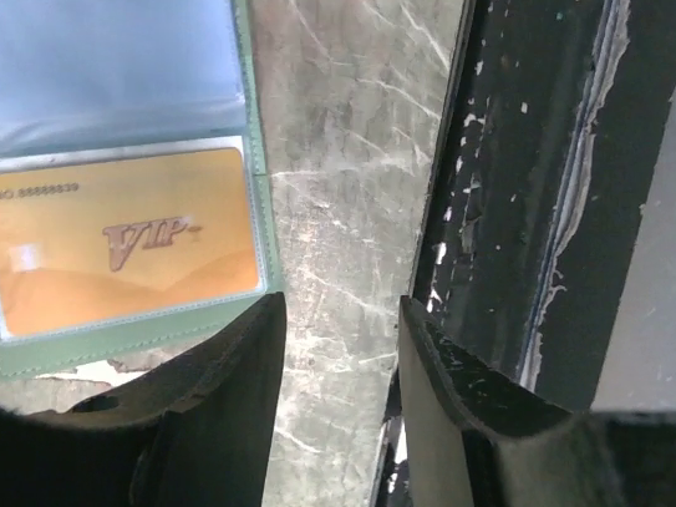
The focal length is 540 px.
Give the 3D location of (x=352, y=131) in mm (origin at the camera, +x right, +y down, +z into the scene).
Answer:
(6, -50, 218)

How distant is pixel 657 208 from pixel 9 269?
0.296m

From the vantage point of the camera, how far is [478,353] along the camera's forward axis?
0.872ft

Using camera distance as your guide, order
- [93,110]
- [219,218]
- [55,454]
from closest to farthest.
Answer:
[55,454], [93,110], [219,218]

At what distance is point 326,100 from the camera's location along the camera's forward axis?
211 mm

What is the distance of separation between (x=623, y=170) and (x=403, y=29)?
0.135m

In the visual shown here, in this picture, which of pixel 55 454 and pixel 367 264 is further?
pixel 367 264

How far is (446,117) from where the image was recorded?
22.9 cm

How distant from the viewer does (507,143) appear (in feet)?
0.791

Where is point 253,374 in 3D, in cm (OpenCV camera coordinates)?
(-1.6, 2.3, 10.5)

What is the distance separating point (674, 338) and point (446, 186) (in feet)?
0.606

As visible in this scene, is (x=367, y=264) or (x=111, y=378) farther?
(x=367, y=264)

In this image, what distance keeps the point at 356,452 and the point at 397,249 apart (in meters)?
0.101

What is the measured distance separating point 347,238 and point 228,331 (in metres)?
0.121

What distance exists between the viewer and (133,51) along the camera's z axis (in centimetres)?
18.1

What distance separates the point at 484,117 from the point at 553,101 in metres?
0.036

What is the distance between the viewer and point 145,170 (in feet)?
0.624

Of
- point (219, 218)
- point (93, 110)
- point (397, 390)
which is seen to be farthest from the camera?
point (397, 390)

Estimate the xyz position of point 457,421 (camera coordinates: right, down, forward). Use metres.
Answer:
(0.015, 0.021, 0.066)

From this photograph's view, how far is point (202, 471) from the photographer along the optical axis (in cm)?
7.4

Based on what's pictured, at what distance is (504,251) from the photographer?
0.838 ft

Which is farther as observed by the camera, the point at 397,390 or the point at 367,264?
the point at 397,390

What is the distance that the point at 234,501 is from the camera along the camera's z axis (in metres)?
0.093
